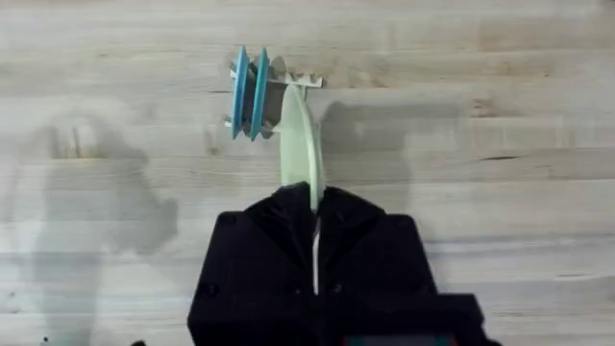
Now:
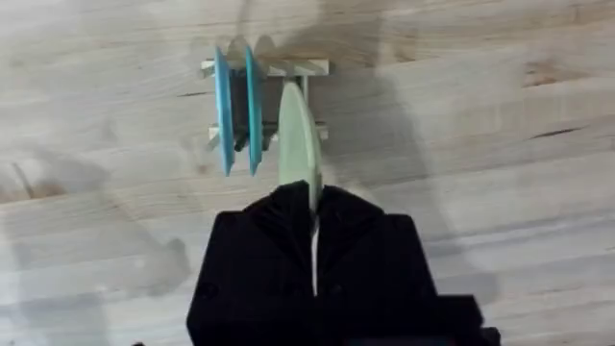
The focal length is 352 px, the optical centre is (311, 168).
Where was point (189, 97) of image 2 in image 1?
[216, 94]
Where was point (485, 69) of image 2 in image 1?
[441, 100]
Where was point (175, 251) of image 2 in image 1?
[176, 221]
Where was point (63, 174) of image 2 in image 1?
[107, 141]
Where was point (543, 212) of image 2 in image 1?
[496, 230]
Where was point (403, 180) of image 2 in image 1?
[374, 182]
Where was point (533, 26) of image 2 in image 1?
[476, 73]
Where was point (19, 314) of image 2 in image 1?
[29, 265]
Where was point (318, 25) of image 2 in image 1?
[318, 54]
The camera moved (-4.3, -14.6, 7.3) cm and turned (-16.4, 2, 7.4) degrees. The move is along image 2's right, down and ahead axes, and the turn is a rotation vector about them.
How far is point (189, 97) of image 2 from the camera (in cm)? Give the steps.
Same point in image 1: (216, 94)
Lens distortion: small
Corrected for the turn = (216, 94) rotated by (16.4, -2, -7.4) degrees = (175, -7)
Disparity in y = -7 - 97 = -104 px
Pixels from centre = -7 - 168 = -175 px
Depth = (focal length × move down - pixels from centre × move ahead) / disparity = (352 × (-14.6) - (-175) × 7.3) / (-104) = (-5139.2 - (-1277.5)) / (-104) = -3861.7 / (-104) = 37.1 cm
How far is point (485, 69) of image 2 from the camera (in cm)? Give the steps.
Same point in image 1: (441, 100)
Lens distortion: small
Corrected for the turn = (441, 100) rotated by (16.4, -2, -7.4) degrees = (423, -30)
Disparity in y = -30 - 69 = -99 px
Pixels from centre = -30 - 168 = -198 px
Depth = (focal length × move down - pixels from centre × move ahead) / disparity = (352 × (-14.6) - (-198) × 7.3) / (-99) = (-5139.2 - (-1445.4)) / (-99) = -3693.8 / (-99) = 37.3 cm
